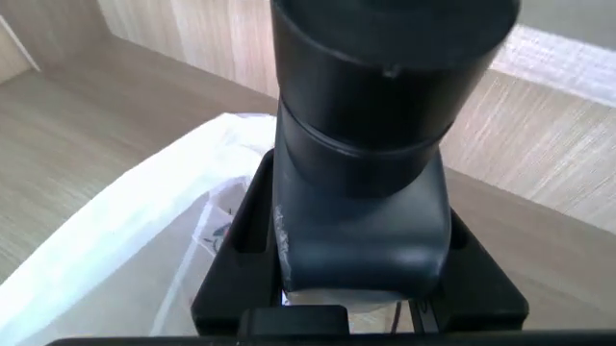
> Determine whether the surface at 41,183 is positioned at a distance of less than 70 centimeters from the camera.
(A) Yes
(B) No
(A) Yes
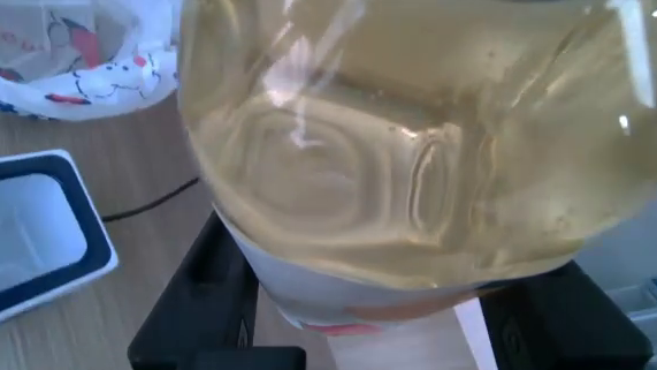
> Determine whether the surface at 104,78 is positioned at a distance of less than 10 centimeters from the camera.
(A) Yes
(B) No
(B) No
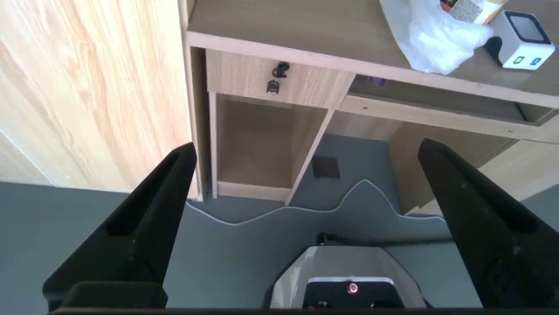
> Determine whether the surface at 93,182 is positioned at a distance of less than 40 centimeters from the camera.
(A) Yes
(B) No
(B) No
